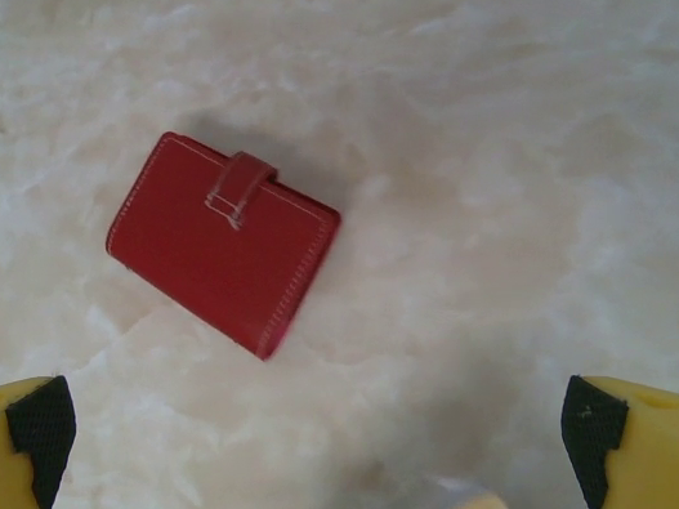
How far apart are the fingertips and the card holder at (222, 241)? In cm, please. Reply in plain English.

Roughly 15.5 cm.

